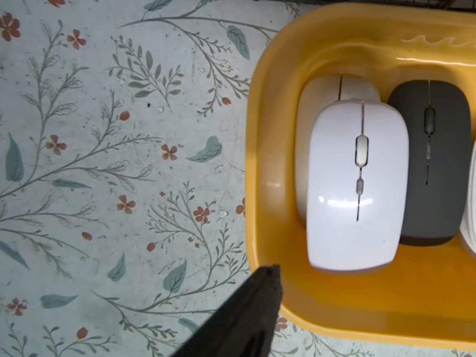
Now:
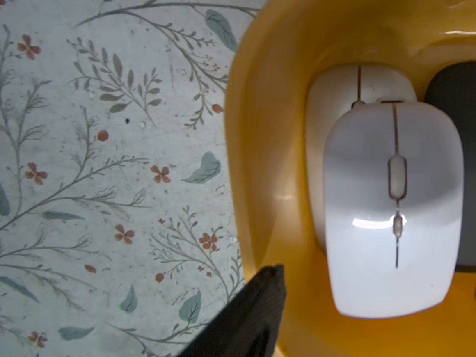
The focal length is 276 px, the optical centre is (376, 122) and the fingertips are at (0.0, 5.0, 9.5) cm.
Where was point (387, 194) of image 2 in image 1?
[354, 162]
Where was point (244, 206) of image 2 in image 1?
[254, 175]
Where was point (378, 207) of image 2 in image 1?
[346, 172]
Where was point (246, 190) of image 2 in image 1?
[255, 163]
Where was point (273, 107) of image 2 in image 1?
[278, 97]
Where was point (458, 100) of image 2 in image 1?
[410, 106]
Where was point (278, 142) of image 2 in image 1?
[277, 128]
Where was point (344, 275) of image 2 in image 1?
[318, 226]
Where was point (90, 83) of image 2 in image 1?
[123, 72]
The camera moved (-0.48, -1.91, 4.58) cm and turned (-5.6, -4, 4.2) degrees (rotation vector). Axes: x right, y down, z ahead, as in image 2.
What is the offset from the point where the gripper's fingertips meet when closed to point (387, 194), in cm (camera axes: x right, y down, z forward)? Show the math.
Match in image 1: (354, 162)
Lens distortion: small
Corrected for the turn = (354, 162) rotated by (5.6, 4, -4.2) degrees = (375, 135)
Shift in y = 135 - 194 = -59 px
Pixels from centre = 135 - 122 = 13 px
Depth = (focal length * move down - pixels from centre * move ahead) / shift = (276 * (-1.91) - 13 * 4.58) / (-59) = (-527.16 - 59.54) / (-59) = -586.7 / (-59) = 9.9 cm
Right of the camera: about 0.4 cm
Down from the camera: about 2.4 cm
From the fingertips = (right, down, depth) - fingertips = (0.4, 2.4, 9.9) - (0.0, 5.0, 9.5) = (0.4, -2.6, 0.4) cm
Between the fingers? no
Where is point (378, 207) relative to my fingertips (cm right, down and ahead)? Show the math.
Match in image 1: (346, 172)
Lens distortion: small
Corrected for the turn = (346, 172) rotated by (5.6, 4, -4.2) degrees = (368, 146)
Shift in y = 146 - 207 = -61 px
Pixels from centre = 146 - 122 = 24 px
Depth = (focal length * move down - pixels from centre * move ahead) / shift = (276 * (-1.91) - 24 * 4.58) / (-61) = (-527.16 - 109.92) / (-61) = -637.08 / (-61) = 10.4 cm
Right of the camera: about 0.1 cm
Down from the camera: about 3.0 cm
From the fingertips = (right, down, depth) - fingertips = (0.1, 3.0, 10.4) - (0.0, 5.0, 9.5) = (0.1, -2.0, 0.9) cm
Between the fingers? no
